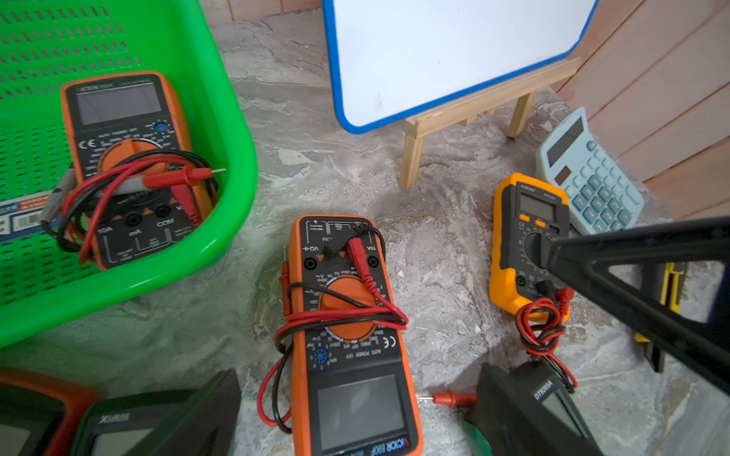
Query: If you ran a tape measure from the lens to each object, which of the orange multimeter at <353, 396> or the orange-cased black-faced multimeter at <530, 205> would give the smaller reading?
Result: The orange multimeter.
Query: If a person looks straight into the lens, is the orange multimeter at <353, 396> on their right side relative to the orange-cased black-faced multimeter at <530, 205>?
Result: Yes.
Query: Reading the picture downward from its upper edge, which comes last, the orange multimeter at <353, 396> or the orange-cased black-faced multimeter at <530, 205>?
Result: The orange multimeter.
Query: In a mirror-image copy of this photo, is the orange-cased black-faced multimeter at <530, 205> to the right or left of the orange multimeter at <353, 396>?
Result: Left.
Query: A rope from the camera is just long enough to reach the orange multimeter at <353, 396>. Would it reach the orange-cased black-faced multimeter at <530, 205> too?
Result: No.
Query: With y measured upward from the image's bottom edge, is the y of the orange-cased black-faced multimeter at <530, 205> less than the y of the orange multimeter at <353, 396>?
Result: No.
